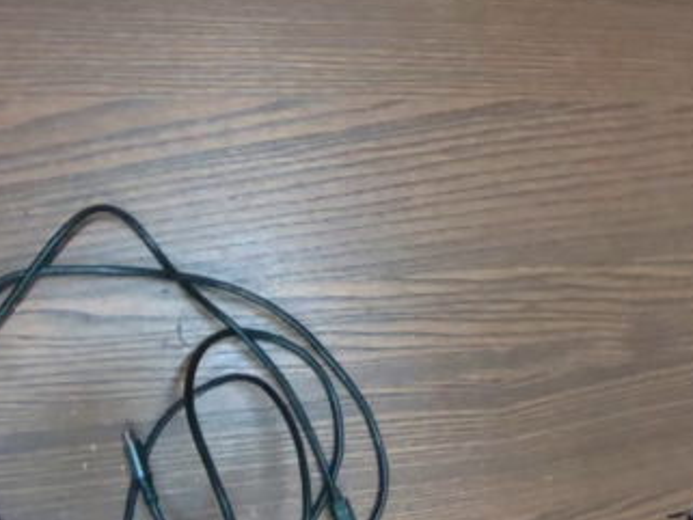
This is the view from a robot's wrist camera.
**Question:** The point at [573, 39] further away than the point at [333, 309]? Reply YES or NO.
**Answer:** YES

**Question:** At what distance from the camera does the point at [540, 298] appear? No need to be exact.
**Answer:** 48 cm

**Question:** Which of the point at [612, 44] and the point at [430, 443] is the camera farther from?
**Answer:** the point at [612, 44]

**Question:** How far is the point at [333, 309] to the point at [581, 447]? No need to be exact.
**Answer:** 19 cm

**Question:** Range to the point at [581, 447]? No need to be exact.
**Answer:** 47 cm

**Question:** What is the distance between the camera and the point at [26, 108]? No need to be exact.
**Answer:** 41 cm

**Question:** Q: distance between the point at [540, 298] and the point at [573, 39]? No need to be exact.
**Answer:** 20 cm

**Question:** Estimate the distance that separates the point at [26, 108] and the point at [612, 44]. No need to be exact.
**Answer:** 41 cm

